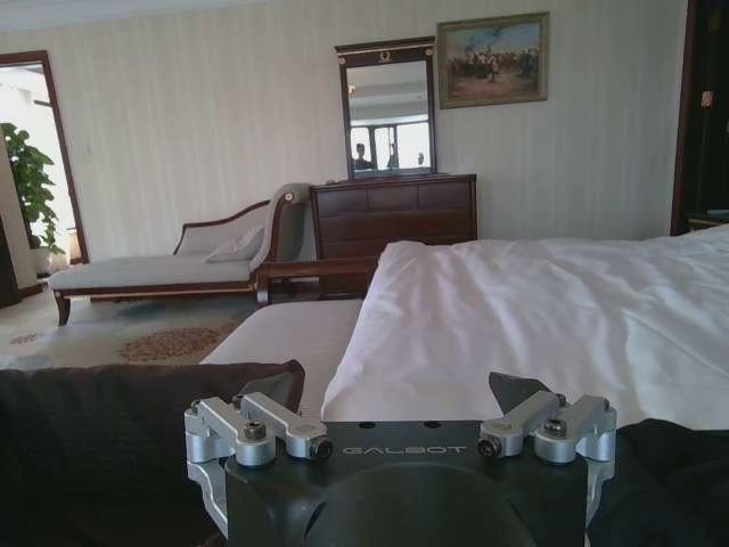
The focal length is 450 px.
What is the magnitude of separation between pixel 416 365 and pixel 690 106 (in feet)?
11.944

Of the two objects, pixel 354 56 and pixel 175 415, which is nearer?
pixel 175 415

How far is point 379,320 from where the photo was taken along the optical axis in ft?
2.562

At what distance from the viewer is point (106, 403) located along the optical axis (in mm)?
549

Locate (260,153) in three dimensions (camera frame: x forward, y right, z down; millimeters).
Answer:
(3539, -836, -997)

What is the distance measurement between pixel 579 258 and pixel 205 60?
10.678ft

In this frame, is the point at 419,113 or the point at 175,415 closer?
the point at 175,415

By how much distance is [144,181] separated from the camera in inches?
143.17

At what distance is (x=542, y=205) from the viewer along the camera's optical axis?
3479mm

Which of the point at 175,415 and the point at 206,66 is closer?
the point at 175,415

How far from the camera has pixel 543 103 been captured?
332.9cm

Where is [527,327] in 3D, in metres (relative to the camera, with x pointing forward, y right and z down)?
(0.741, 0.267, 0.079)

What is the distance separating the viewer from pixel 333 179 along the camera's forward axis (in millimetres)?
3545

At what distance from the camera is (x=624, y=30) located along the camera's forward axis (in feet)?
10.482

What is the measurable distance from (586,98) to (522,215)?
0.958 m

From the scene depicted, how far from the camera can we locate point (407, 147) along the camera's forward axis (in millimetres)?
3434

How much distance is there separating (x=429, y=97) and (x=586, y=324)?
117.28 inches

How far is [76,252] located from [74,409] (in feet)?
15.030

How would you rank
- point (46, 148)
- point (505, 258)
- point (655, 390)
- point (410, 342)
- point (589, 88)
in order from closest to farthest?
point (655, 390), point (410, 342), point (505, 258), point (589, 88), point (46, 148)

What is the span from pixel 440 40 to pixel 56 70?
2990mm

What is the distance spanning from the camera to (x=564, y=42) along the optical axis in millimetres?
3237

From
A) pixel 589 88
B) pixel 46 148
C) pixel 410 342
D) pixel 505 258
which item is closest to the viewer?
pixel 410 342

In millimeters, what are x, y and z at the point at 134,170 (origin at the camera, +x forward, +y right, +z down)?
(3622, -1875, -886)
